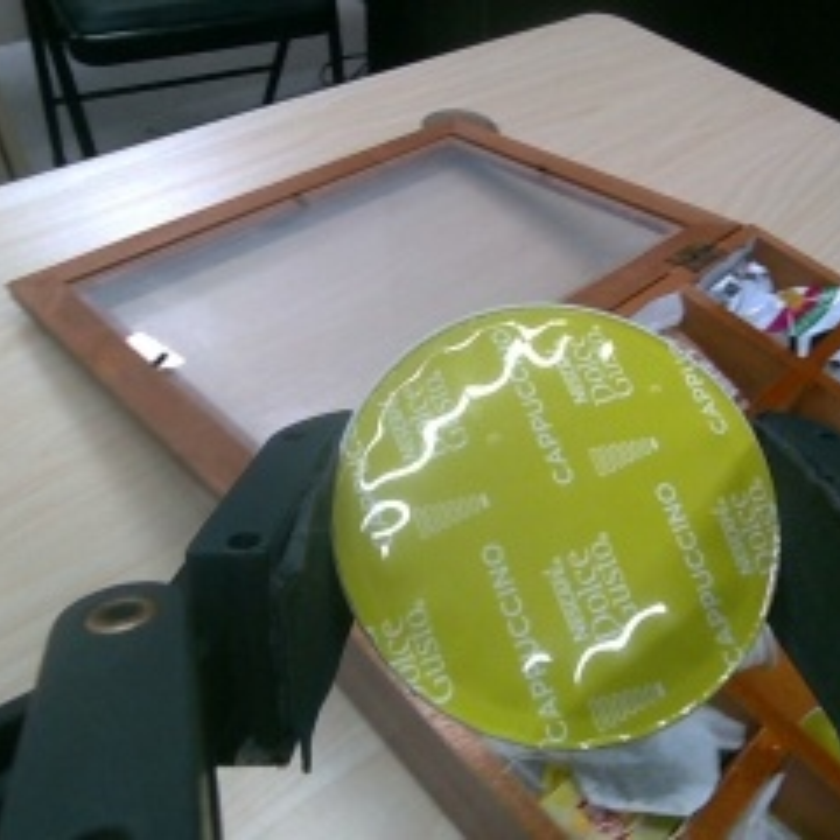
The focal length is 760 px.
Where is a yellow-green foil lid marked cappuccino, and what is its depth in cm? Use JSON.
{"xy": [558, 516], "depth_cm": 8.6}
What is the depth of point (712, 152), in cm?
49.8
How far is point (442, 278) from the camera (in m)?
0.365
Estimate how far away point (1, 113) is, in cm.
130.8
